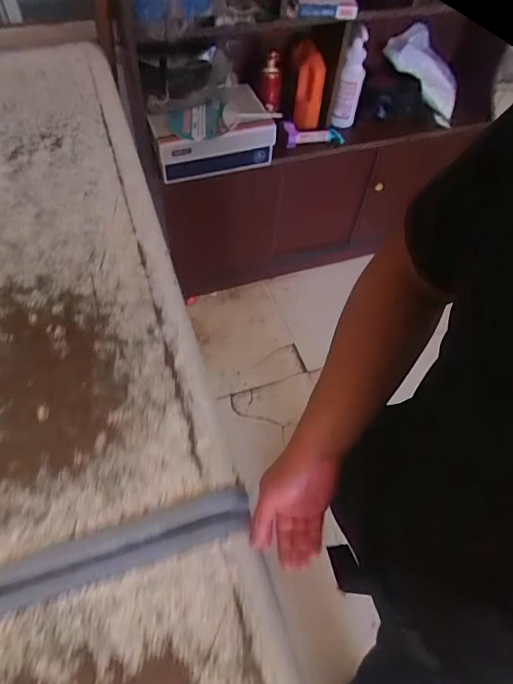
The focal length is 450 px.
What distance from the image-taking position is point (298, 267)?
180.0 cm

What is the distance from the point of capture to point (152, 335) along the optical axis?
64.3 cm

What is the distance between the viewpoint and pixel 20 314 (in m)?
0.655

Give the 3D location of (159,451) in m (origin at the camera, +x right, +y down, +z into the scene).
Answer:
(-0.118, 0.134, 0.551)

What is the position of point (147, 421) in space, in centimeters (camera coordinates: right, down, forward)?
(-13.8, 10.1, 57.3)

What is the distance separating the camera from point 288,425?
1487 mm

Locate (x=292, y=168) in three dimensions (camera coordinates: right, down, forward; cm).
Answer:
(10.9, -52.8, 137.2)

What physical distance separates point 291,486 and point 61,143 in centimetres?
75.5

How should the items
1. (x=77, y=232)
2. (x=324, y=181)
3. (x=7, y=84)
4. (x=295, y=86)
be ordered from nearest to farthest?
1. (x=77, y=232)
2. (x=7, y=84)
3. (x=295, y=86)
4. (x=324, y=181)

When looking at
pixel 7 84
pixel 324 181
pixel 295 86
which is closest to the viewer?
pixel 7 84

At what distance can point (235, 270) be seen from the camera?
1.672 m

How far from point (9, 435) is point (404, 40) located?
1.550m

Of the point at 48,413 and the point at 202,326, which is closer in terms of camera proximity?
the point at 48,413

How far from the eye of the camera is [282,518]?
56.1 centimetres

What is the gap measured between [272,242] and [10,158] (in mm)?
943

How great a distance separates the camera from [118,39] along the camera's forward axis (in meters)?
0.934

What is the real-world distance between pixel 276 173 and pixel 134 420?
3.358 feet

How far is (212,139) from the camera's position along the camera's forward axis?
1.168m

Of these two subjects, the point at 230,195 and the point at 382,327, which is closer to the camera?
the point at 382,327

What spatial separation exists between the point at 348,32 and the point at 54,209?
974 millimetres

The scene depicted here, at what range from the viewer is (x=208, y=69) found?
1.230 m

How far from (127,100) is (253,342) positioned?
904mm

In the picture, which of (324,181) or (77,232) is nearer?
(77,232)
